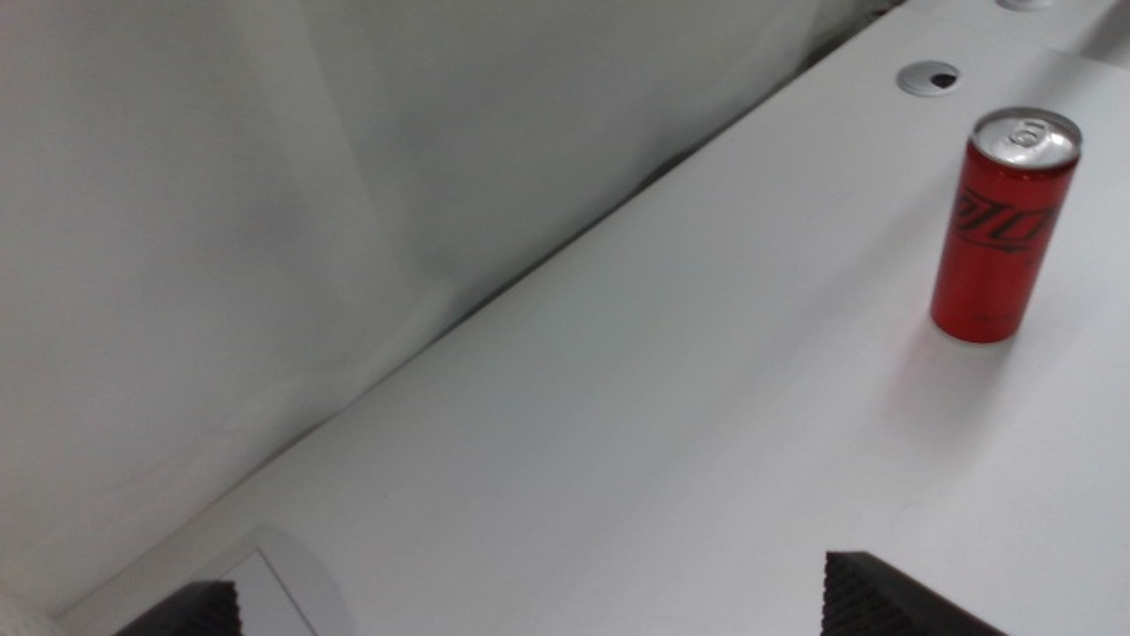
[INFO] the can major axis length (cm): 13
